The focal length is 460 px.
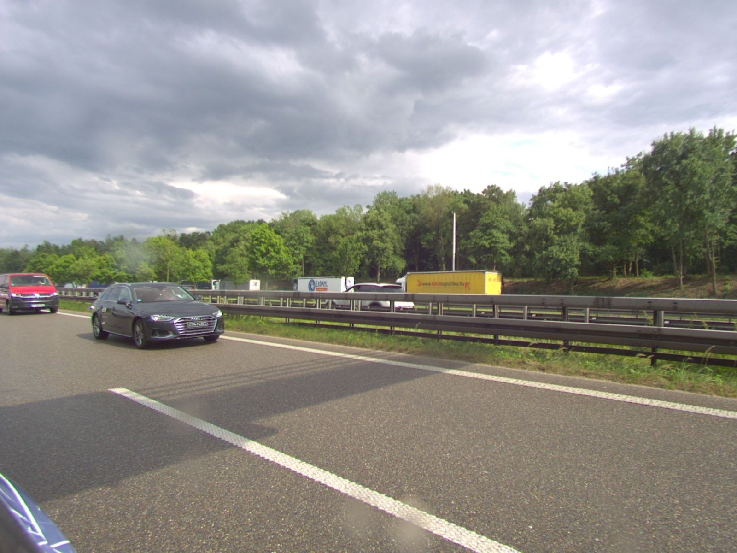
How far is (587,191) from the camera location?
48450 millimetres

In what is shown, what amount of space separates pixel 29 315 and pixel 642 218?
58565mm

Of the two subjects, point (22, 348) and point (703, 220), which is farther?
point (703, 220)

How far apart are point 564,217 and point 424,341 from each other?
43.2 metres

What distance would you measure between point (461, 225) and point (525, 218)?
1134 cm

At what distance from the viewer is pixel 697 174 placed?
40.6m

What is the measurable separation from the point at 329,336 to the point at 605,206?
52.3 meters

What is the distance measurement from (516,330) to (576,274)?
43.1 metres

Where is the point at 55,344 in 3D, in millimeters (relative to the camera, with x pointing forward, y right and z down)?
(11651, -7674, 1622)

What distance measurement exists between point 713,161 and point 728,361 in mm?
45656

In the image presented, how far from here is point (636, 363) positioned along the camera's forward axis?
7469 millimetres

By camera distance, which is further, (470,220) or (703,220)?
(470,220)

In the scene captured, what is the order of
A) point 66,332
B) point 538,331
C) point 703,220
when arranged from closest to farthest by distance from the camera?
point 538,331
point 66,332
point 703,220

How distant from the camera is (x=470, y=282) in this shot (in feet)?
166

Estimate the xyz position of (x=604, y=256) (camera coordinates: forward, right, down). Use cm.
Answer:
(4635, 2430, -196)

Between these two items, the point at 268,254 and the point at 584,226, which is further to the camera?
the point at 268,254

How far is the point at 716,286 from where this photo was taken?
4249 centimetres

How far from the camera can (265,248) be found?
64.9m

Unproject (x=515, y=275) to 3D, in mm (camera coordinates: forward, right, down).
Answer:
(75367, 24477, -145)

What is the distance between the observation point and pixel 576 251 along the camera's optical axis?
4709 centimetres

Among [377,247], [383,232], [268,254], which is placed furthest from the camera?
[383,232]

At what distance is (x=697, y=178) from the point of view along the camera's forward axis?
40.9 meters

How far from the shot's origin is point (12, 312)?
867 inches
